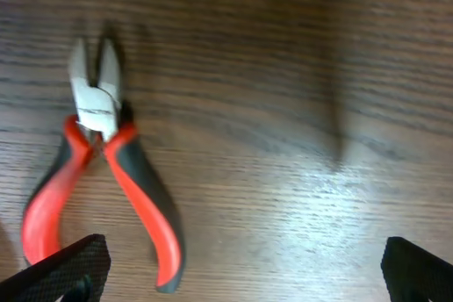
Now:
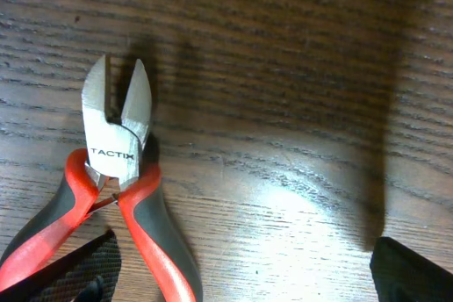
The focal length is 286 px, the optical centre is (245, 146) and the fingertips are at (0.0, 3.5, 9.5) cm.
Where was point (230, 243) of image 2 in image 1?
[204, 188]
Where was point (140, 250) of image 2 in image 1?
[127, 194]
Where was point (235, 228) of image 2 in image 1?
[205, 174]
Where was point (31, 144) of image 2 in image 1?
[32, 113]
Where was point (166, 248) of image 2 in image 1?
[147, 191]
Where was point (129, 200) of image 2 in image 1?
[112, 148]
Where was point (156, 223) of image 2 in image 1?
[135, 167]
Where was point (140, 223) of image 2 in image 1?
[123, 167]
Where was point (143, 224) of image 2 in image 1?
[126, 168]
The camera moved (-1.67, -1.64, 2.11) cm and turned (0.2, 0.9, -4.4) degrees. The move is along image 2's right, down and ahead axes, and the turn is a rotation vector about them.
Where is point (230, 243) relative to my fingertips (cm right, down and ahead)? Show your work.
In image 1: (204, 188)
Lens distortion: small
With the camera's turn undone = (204, 188) rotated by (-0.2, -0.9, 4.4) degrees = (196, 186)
Disparity in y = 186 - 243 = -57 px
Pixels from centre = 186 - 146 = 40 px
Depth = (focal length * move down - pixels from centre * move ahead) / disparity = (286 * (-1.64) - 40 * 2.11) / (-57) = (-469.04 - 84.4) / (-57) = -553.44 / (-57) = 9.7 cm
Right of the camera = (x - centre x) * depth / focal length = (230 - 245) * 9.7 / 286 = -0.5 cm
Down from the camera = (y - centre y) * depth / focal length = (243 - 146) * 9.7 / 286 = 3.3 cm
Offset = (right, down, depth) - fingertips = (-0.5, 3.3, 9.7) - (0.0, 3.5, 9.5) = (-0.5, -0.2, 0.2) cm
If I closed now, would that point be between the fingertips? yes
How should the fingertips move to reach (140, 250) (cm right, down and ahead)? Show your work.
In image 1: (127, 194)
Lens distortion: small
With the camera's turn undone = (127, 194) rotated by (-0.2, -0.9, 4.4) degrees = (118, 186)
Disparity in y = 186 - 250 = -64 px
Pixels from centre = 186 - 146 = 40 px
Depth = (focal length * move down - pixels from centre * move ahead) / disparity = (286 * (-1.64) - 40 * 2.11) / (-64) = (-469.04 - 84.4) / (-64) = -553.44 / (-64) = 8.6 cm
Right of the camera = (x - centre x) * depth / focal length = (140 - 245) * 8.6 / 286 = -3.2 cm
Down from the camera = (y - centre y) * depth / focal length = (250 - 146) * 8.6 / 286 = 3.1 cm
Offset = (right, down, depth) - fingertips = (-3.2, 3.1, 8.6) - (0.0, 3.5, 9.5) = (-3.2, -0.4, -0.9) cm
If I closed now, would that point be between the fingertips? maybe
